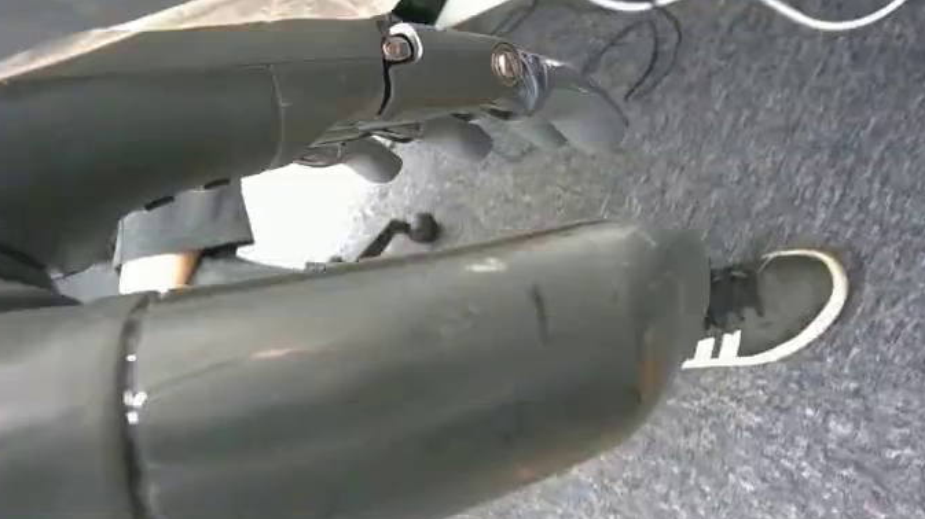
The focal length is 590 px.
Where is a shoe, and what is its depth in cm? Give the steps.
Pixel: (779, 294)
Endpoints: (762, 259), (767, 362)
Size in pixels = sqrt((767 - 762)**2 + (362 - 259)**2) = 103 px
True size ~ 9.6 cm
Depth = focal length * true size / size in pixels = 590 * 9.6 / 103 = 55.0 cm
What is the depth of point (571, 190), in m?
0.82
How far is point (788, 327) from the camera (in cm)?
52.7
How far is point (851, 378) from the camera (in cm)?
50.2
